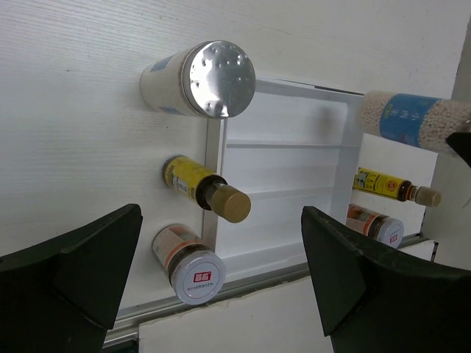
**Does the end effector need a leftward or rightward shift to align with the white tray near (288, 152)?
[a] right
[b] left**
a

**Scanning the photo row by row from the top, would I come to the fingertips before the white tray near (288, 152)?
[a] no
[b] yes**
a

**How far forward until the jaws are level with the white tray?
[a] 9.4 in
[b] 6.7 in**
a

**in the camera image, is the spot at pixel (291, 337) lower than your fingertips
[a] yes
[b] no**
a

